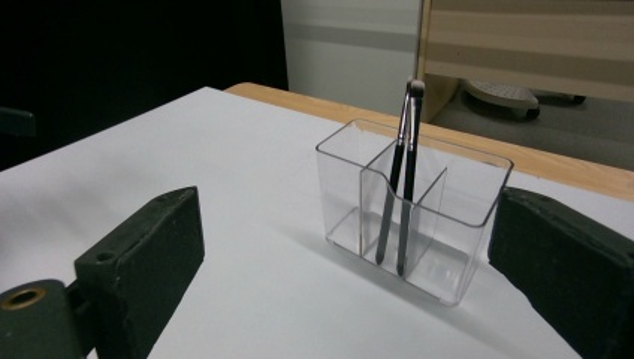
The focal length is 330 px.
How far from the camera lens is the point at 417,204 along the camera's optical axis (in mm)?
212

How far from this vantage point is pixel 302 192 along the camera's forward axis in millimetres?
369

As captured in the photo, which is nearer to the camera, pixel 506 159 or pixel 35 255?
pixel 506 159

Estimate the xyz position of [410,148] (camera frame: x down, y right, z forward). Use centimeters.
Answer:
(-2.3, 7.3, 25.2)

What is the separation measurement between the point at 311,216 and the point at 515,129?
5.358 ft

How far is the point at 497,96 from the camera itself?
5.447ft

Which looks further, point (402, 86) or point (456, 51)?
point (402, 86)

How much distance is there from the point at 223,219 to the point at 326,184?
0.453ft

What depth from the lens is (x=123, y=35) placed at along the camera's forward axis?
3.773 ft

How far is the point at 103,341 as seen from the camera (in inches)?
2.39

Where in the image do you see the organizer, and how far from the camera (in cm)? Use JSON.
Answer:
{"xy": [450, 225], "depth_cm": 20.1}

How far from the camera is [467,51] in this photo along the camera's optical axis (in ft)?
4.254

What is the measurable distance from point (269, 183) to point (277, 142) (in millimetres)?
94

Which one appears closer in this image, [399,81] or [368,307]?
[368,307]

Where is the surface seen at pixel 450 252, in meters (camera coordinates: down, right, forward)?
(0.048, 0.089, 0.214)

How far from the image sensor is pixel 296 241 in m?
0.310

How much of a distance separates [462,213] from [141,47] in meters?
1.346

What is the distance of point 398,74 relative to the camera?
149.4 cm
